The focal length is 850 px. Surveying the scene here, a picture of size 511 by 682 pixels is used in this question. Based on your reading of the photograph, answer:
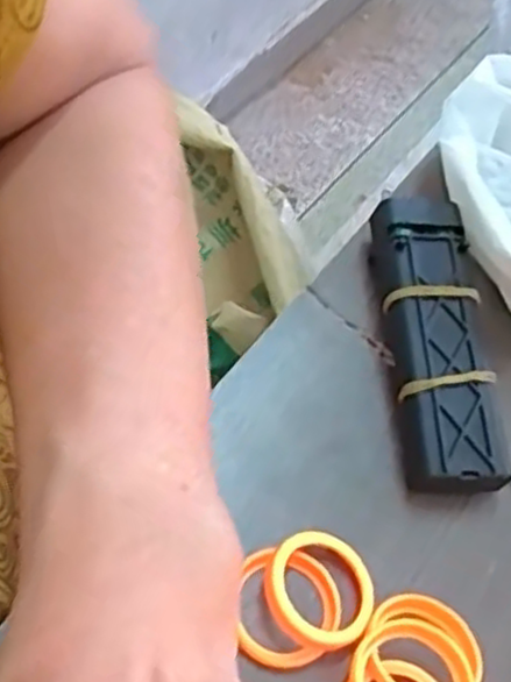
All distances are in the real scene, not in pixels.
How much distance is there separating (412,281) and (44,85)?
0.471 feet

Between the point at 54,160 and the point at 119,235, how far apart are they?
0.04 m

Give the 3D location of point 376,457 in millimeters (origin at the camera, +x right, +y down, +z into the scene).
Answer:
(41, 40, 293)

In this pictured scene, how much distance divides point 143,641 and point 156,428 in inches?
2.09

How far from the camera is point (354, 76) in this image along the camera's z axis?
151.3cm

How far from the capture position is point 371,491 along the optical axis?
289mm

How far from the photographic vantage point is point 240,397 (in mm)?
303

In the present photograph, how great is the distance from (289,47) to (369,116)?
0.19 meters

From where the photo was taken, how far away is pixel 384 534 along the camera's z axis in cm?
28.5

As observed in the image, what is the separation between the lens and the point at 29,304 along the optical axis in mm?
238

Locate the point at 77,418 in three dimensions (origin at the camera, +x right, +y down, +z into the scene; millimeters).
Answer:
(-43, 19, 203)

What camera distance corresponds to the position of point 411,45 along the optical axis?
1.58 m

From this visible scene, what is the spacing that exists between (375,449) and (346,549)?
41 millimetres

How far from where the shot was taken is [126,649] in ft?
0.56

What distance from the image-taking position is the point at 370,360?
0.31 m

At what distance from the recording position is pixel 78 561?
17.9 centimetres

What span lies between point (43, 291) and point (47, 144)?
0.05m

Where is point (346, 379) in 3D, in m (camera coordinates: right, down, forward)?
(0.032, 0.014, 0.308)
